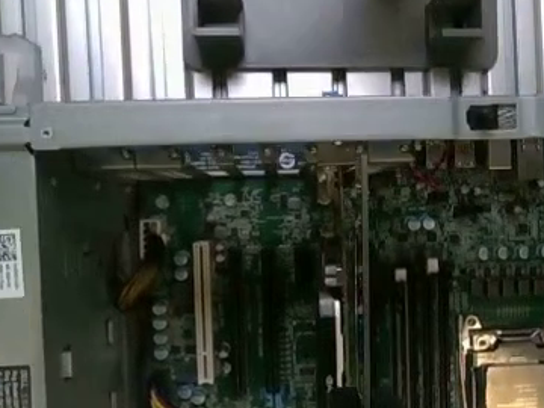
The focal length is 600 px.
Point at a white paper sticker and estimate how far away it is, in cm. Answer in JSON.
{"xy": [2, 244], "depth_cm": 21.9}
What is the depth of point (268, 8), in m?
0.385
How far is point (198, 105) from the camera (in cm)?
21.9
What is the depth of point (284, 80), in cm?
39.3
